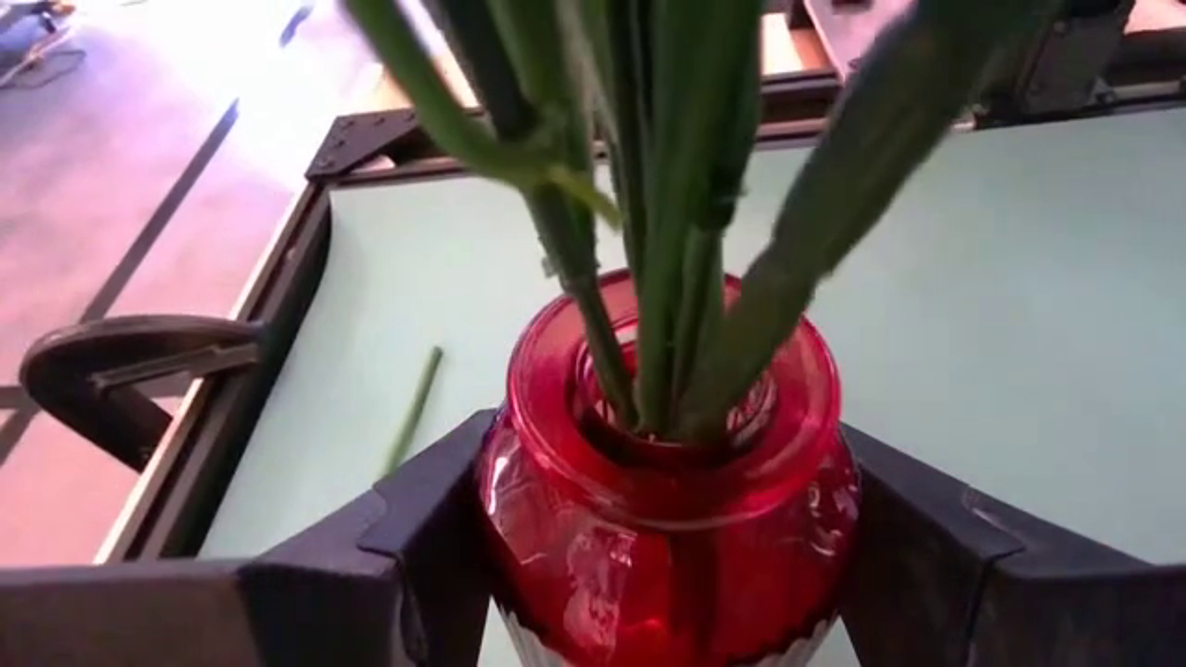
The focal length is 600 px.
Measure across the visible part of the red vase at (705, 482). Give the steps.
Physical size ~ 5.1 cm
Endpoints: (479, 482), (857, 482)
Size in the image = 857 - 479 = 378 px
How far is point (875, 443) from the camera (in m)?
0.090
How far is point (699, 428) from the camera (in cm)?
7.0
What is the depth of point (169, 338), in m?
0.236
